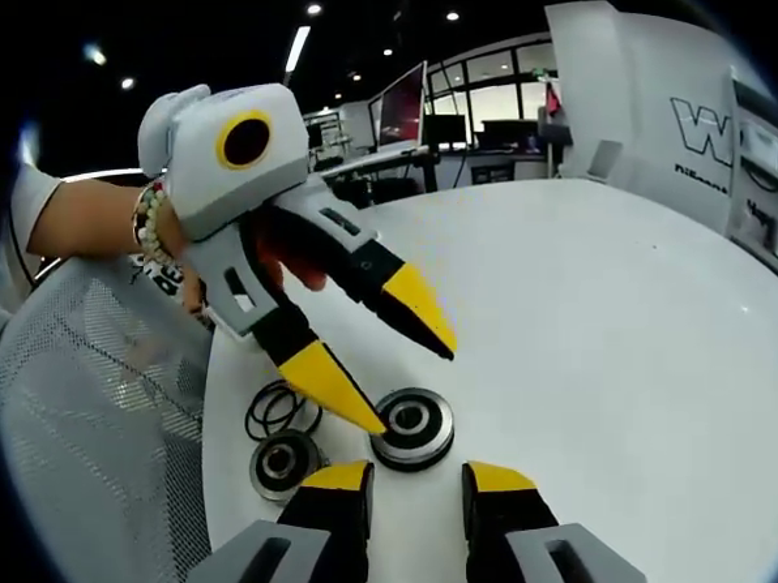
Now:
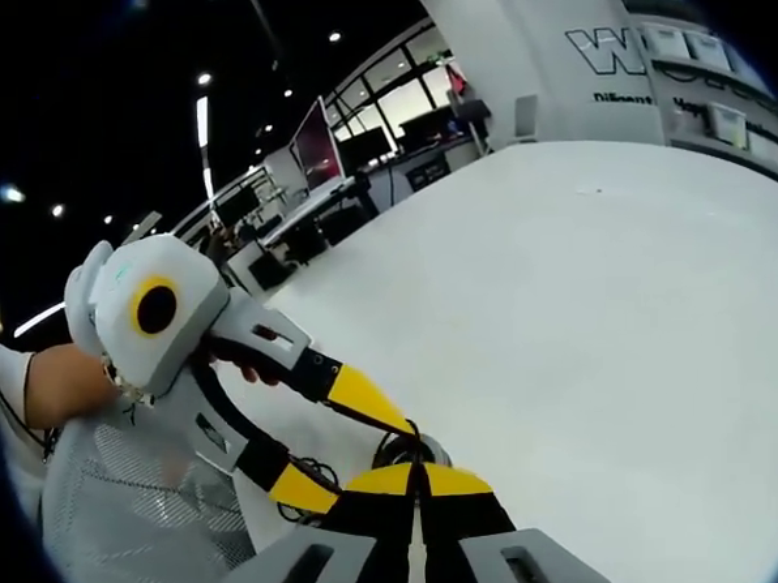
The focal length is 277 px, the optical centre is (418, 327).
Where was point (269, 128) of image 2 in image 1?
[357, 78]
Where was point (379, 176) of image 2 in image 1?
[447, 159]
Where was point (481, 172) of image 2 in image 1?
[547, 191]
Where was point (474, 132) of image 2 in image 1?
[550, 154]
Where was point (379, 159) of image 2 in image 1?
[451, 145]
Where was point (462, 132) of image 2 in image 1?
[539, 150]
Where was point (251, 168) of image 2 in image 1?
[325, 109]
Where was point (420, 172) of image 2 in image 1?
[486, 172]
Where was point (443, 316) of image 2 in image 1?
[481, 298]
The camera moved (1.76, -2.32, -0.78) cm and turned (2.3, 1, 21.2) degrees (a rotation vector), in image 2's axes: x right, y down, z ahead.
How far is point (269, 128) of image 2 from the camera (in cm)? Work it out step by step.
In image 1: (357, 78)
Lens distortion: too large to triangulate
Depth ≈ 322.0 cm
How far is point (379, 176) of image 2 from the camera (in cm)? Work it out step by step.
In image 1: (447, 159)
Lens distortion: too large to triangulate
Depth ≈ 172.6 cm
